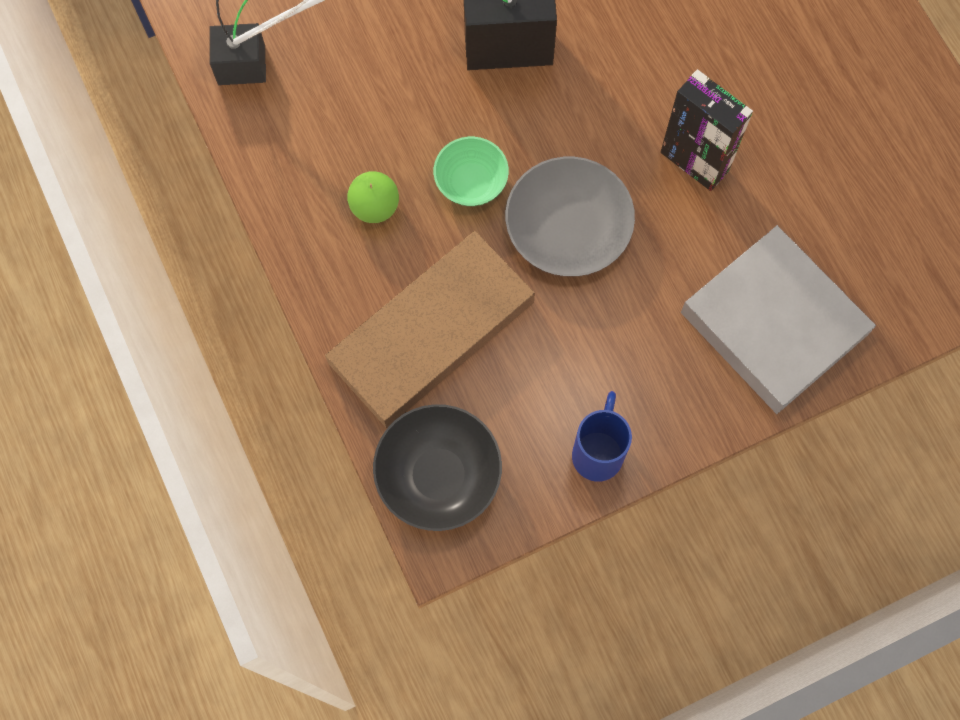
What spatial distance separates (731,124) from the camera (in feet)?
5.528

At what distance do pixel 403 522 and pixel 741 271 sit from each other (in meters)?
0.543

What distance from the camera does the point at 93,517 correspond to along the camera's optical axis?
255.3cm

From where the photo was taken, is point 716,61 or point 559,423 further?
point 716,61

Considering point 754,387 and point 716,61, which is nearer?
point 754,387

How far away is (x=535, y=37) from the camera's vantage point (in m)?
1.831

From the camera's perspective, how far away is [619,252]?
5.875ft

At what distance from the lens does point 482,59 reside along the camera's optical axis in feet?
6.163

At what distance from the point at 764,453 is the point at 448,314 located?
3.377 ft

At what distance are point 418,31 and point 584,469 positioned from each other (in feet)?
2.218

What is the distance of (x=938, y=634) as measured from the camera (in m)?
1.111

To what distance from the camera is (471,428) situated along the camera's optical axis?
1.730 m

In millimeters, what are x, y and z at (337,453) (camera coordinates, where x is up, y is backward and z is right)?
(-177, -2585, -270)

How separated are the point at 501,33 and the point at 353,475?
1.034 metres

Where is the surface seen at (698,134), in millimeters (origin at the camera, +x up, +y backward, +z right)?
(289, -1749, 280)

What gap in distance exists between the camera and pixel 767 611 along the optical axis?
249.5cm

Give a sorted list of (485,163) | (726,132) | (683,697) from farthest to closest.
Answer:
1. (683,697)
2. (485,163)
3. (726,132)
